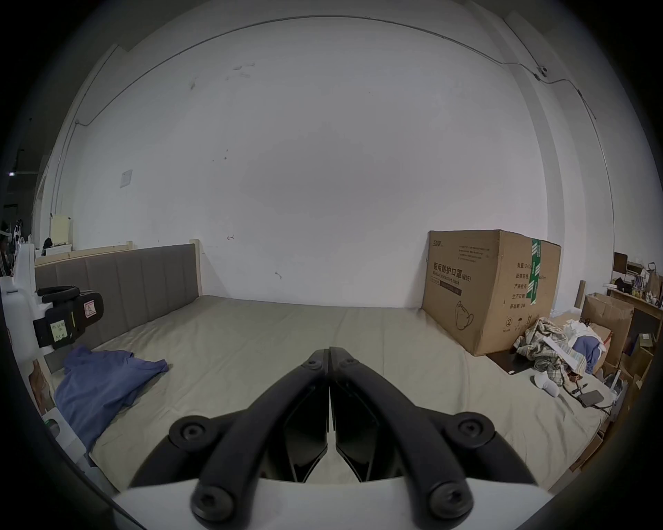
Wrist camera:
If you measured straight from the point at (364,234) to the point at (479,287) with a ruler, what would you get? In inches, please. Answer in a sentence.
The actual distance between the point at (364,234) and the point at (479,287) is close to 27.0 inches.
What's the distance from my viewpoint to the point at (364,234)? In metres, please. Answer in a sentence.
The point at (364,234) appears at a camera distance of 1.127 metres.
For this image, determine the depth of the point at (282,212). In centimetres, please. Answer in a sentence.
Relative to the camera, the point at (282,212) sits at a depth of 112.1 centimetres.
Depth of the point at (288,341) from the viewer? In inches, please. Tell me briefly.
The depth of the point at (288,341) is 28.4 inches.
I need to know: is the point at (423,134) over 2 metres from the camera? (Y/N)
N
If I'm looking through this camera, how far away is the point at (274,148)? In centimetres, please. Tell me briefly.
The point at (274,148) sits 105.8 centimetres from the camera.
